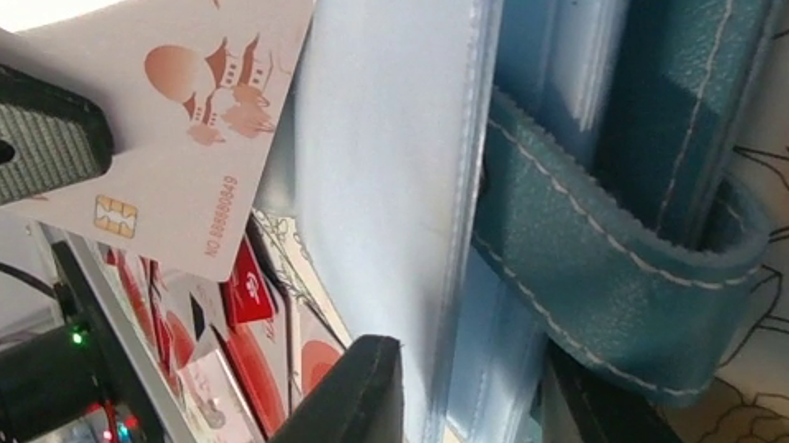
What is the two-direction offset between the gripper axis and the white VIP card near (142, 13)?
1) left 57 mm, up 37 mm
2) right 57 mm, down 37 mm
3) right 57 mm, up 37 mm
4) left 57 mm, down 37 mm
1) left 57 mm, up 37 mm
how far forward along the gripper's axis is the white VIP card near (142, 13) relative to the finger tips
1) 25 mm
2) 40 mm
2) 40 mm
